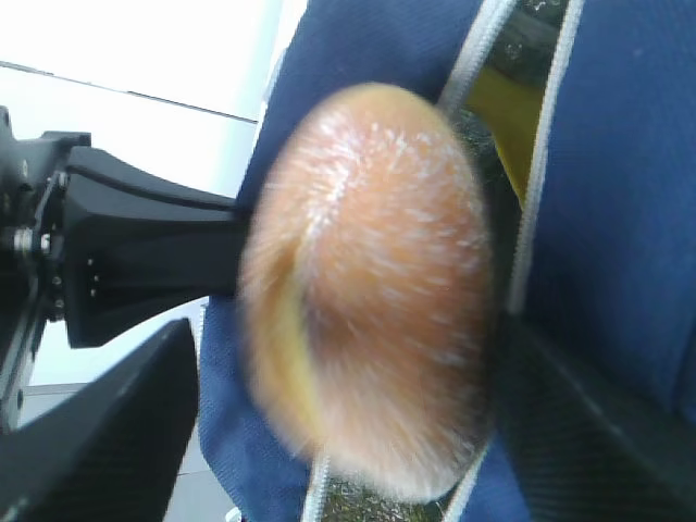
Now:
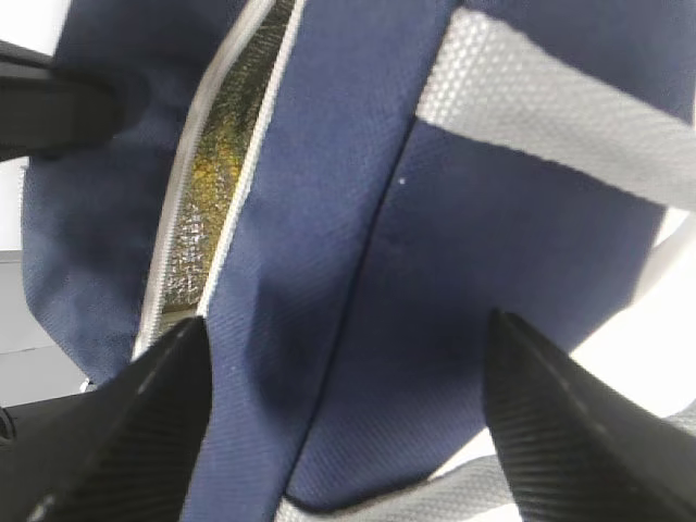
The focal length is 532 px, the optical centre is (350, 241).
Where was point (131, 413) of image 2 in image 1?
on the gripper
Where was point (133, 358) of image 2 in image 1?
[303, 509]
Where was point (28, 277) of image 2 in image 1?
[204, 416]
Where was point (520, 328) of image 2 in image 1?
on the gripper
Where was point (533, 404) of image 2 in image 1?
on the gripper
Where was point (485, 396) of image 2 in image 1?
on the gripper
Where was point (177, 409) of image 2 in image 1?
on the gripper
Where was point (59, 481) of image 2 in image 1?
on the gripper
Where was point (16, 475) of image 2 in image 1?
on the gripper
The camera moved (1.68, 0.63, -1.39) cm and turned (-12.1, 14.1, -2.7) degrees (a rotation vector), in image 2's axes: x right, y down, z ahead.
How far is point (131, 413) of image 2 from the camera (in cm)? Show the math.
Match in image 1: it moves with the camera, so can't triangulate
Estimated depth ≈ 8.1 cm
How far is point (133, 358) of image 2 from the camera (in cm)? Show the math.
Match in image 1: (303, 509)
Lens distortion: small
Corrected for the turn = (303, 509) rotated by (12.1, -14.1, 2.7) degrees = (164, 384)
Shift in x = 164 - 133 = 31 px
Pixels from centre = 164 - 350 = -186 px
Depth = (focal length * move right - pixels from centre * move ahead) / shift = (532 * 1.68 - (-186) * (-1.39)) / 31 = (893.76 - 258.54) / 31 = 635.22 / 31 = 20.5 cm
